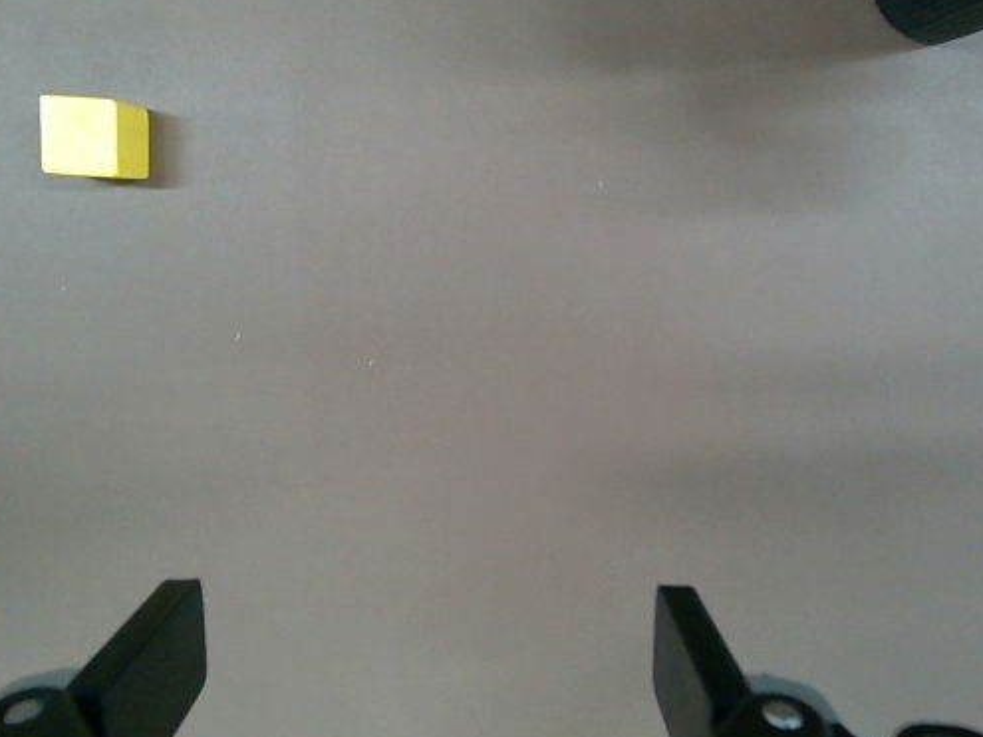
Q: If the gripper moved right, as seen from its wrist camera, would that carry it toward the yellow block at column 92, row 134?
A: No
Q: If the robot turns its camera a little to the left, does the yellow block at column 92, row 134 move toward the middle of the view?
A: Yes
